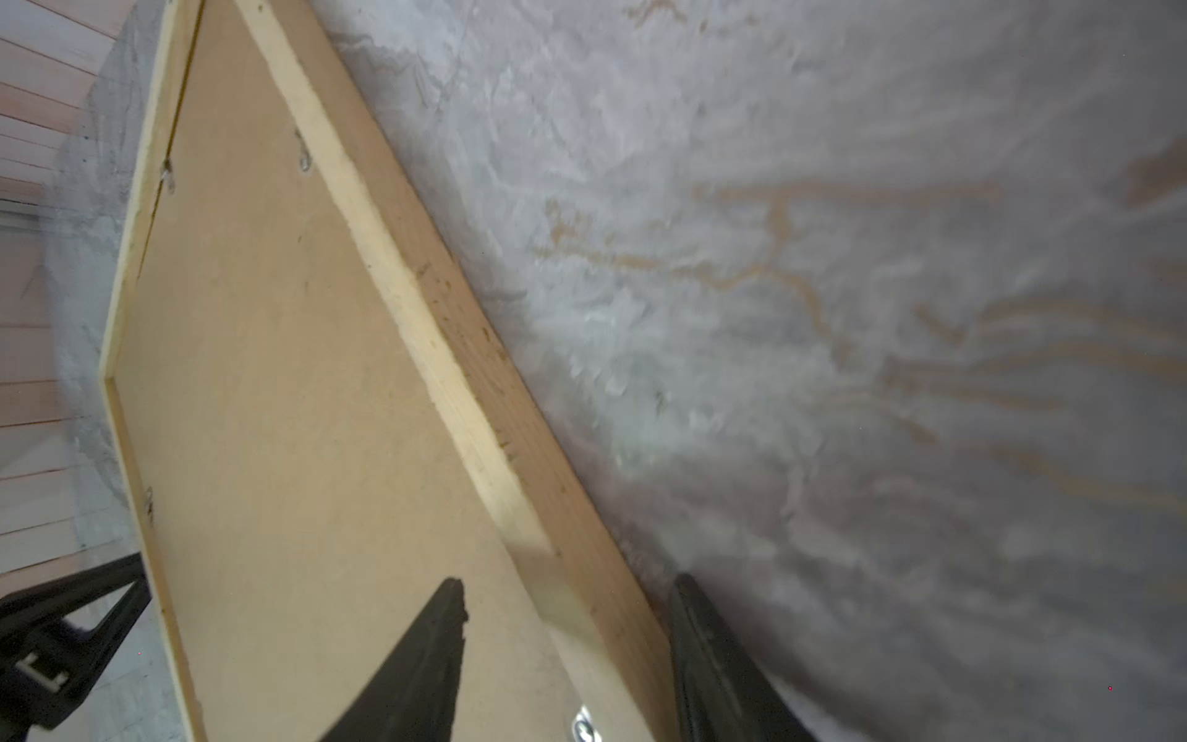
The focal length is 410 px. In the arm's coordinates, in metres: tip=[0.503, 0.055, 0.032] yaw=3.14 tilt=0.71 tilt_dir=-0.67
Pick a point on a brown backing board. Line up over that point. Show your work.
Brown backing board: at (289, 418)
Spot straight below the gripper: (560, 601)
Gap right in the image ≈ -0.153 m
Gap up in the image ≈ 0.024 m
Image right, in the arm's axes = (cos(yaw), sin(yaw)) = (cos(3.14), sin(3.14)) = (-1.000, 0.002)
Image up, in the arm's axes = (-sin(yaw), cos(yaw)) = (-0.002, -1.000)
Move = gap right · image right + gap up · image up = -0.153 · (-1.000, 0.002) + 0.024 · (-0.002, -1.000) = (0.153, -0.024) m
Target = tip + move = (0.503, 0.055) + (0.153, -0.024) = (0.656, 0.031) m
Length of the move = √(0.153² + (-0.024)²) = 0.155 m
Already lined up (within 0.02 m)? 0.155 ≥ 0.02, so no
